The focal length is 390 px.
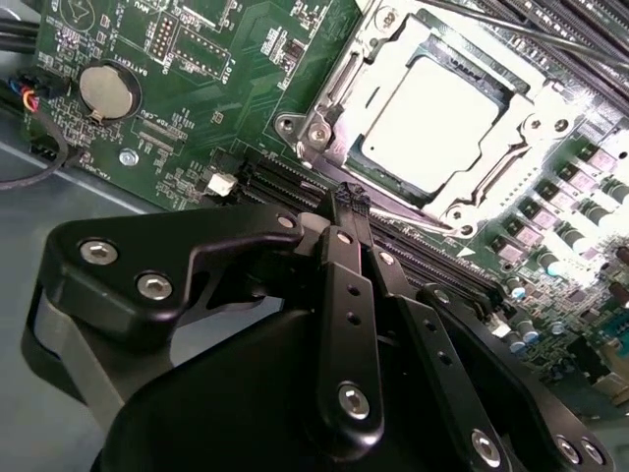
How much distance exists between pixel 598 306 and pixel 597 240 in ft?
0.140

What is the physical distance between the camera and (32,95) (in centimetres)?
13.6

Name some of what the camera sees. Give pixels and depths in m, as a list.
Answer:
- cpu (433, 123): 0.147 m

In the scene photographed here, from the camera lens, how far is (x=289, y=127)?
0.159 metres

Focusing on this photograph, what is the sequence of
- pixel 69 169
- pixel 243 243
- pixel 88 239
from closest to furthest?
pixel 88 239 → pixel 243 243 → pixel 69 169

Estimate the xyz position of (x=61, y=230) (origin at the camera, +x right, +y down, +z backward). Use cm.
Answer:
(-4.7, -0.1, -7.2)

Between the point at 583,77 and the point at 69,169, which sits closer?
the point at 583,77

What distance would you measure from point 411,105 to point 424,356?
0.318ft

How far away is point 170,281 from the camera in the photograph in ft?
0.239

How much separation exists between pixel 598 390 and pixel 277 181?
0.198 meters

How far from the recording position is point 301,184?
0.168 m

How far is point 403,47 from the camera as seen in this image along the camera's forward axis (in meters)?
0.135

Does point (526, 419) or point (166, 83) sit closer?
point (526, 419)

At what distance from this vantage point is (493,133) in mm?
149

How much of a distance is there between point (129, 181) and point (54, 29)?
0.203 ft

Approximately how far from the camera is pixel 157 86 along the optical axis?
0.496ft

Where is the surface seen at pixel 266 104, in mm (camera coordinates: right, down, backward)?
(-18, -51, -154)

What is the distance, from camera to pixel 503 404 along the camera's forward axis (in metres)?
0.092
